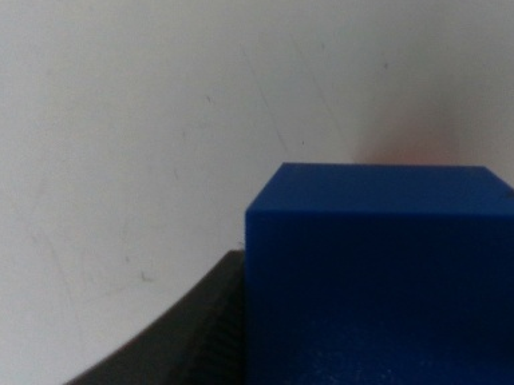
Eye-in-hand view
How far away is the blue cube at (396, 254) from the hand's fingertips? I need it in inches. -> Close to 0.5 in.
